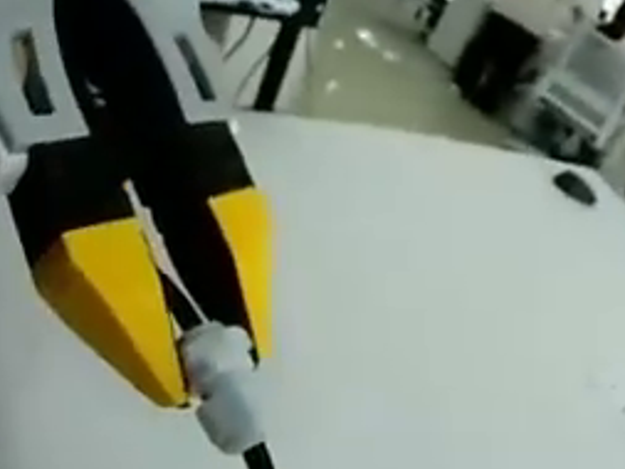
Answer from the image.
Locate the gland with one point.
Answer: (216, 373)
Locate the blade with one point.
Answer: can't see any blade
